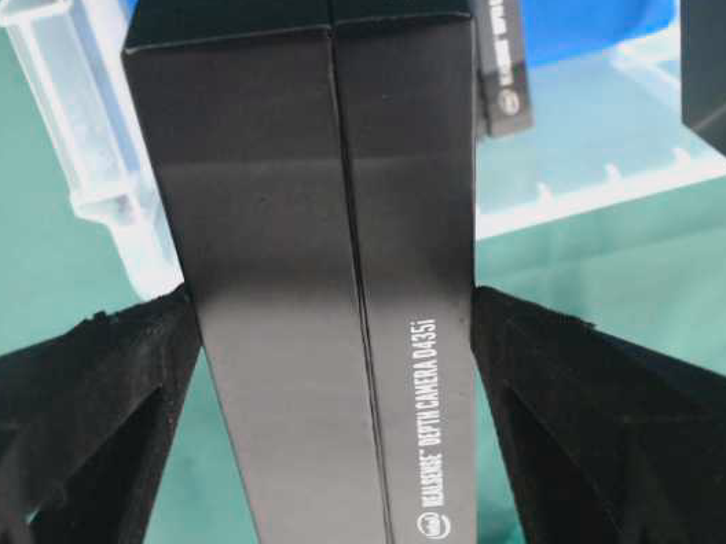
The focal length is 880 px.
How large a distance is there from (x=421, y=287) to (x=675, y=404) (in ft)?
0.211

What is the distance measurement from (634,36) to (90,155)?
31.4cm

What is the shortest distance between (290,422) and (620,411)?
9.3 cm

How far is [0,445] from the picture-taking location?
91 millimetres

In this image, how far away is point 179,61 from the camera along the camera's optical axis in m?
0.127

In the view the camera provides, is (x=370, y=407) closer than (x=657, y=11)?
Yes

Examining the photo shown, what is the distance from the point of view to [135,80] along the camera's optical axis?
12.8cm

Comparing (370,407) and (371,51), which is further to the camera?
(370,407)

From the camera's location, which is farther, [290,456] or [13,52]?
[13,52]

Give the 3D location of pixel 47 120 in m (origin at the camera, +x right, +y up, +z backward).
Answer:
(-0.118, 0.057, -0.323)

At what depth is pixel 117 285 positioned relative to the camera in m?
0.517

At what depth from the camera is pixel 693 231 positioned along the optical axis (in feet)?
1.897

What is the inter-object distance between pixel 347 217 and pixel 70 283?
1.319 feet

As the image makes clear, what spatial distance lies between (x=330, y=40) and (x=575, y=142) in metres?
0.301

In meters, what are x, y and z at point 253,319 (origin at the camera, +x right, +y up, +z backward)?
(-0.020, -0.009, -0.161)

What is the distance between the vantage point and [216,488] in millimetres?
599

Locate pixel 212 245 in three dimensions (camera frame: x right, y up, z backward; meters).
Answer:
(-0.026, 0.005, -0.149)

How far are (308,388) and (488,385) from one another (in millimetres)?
39

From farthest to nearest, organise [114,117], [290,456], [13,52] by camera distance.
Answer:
[13,52], [114,117], [290,456]

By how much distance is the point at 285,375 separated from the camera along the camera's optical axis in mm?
170

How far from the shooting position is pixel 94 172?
0.329 meters

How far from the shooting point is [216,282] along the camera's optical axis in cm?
15.5

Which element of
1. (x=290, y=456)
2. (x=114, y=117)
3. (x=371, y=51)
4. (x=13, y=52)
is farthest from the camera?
(x=13, y=52)
